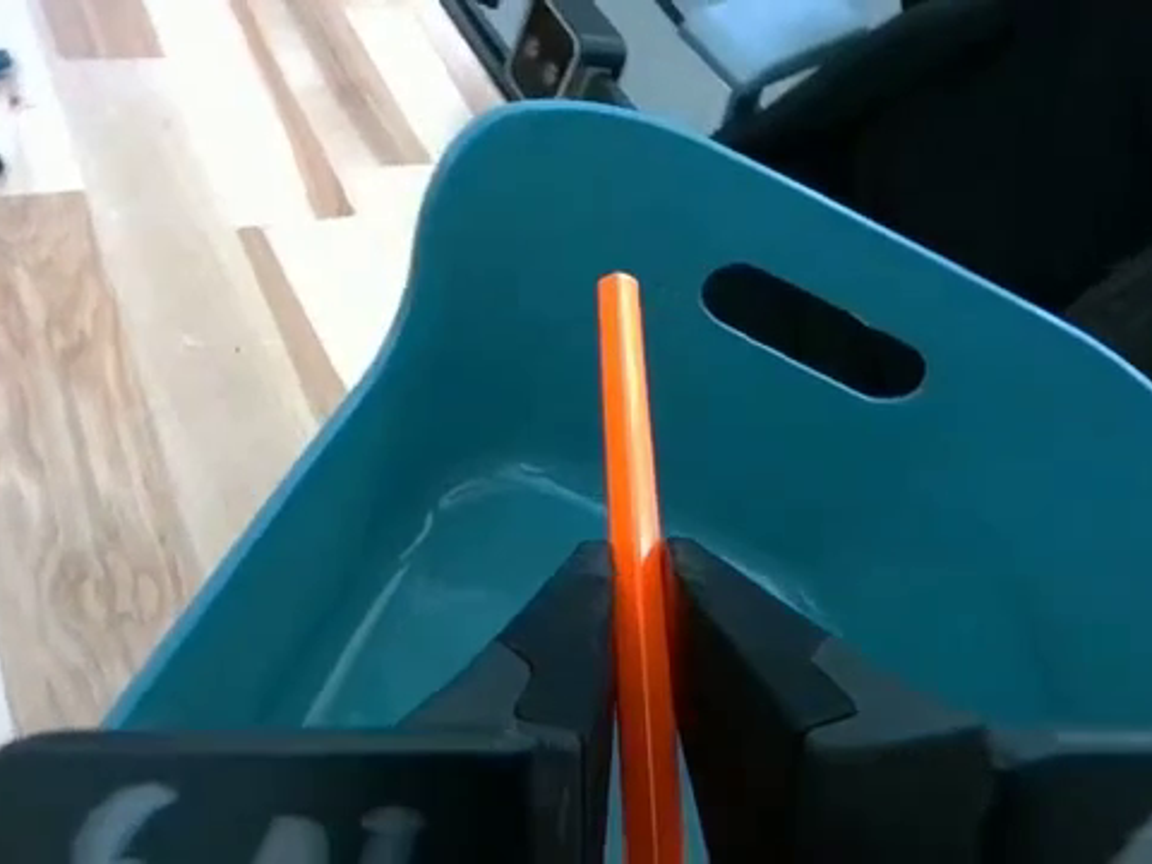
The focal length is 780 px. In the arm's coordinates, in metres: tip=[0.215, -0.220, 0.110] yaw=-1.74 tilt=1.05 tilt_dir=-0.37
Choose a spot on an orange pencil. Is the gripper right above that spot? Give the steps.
Orange pencil: pixel (622, 433)
Where the gripper would land: (633, 575)
Error right in the image ≈ -0.005 m
Error up in the image ≈ 0.014 m
Image right, in the arm's axes = (cos(yaw), sin(yaw)) = (cos(-1.74), sin(-1.74)) = (-0.168, -0.986)
Image up, in the arm's axes = (-sin(yaw), cos(yaw)) = (0.986, -0.168)
Move = error right · image right + error up · image up = -0.005 · (-0.168, -0.986) + 0.014 · (0.986, -0.168) = (0.015, 0.003) m
New position = tip + move = (0.215, -0.220) + (0.015, 0.003) = (0.230, -0.217) m
Length of the move = √(0.015² + 0.003²) = 0.015 m
Lined up (within 0.02 m)? 0.015 < 0.02, so yes
